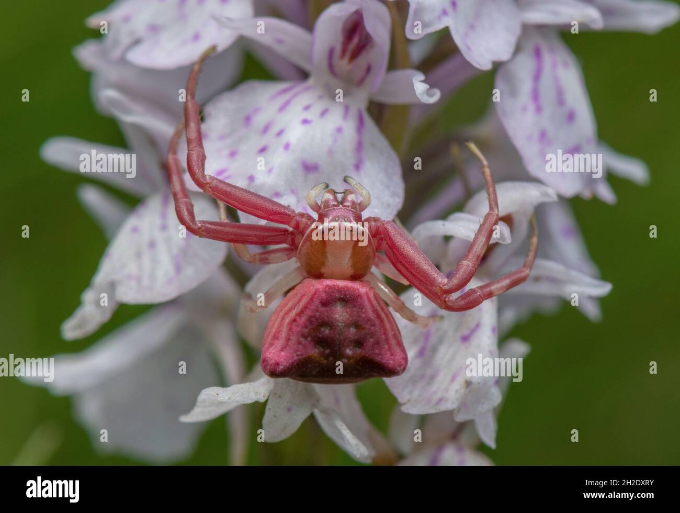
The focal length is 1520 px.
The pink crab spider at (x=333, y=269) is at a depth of three inches.
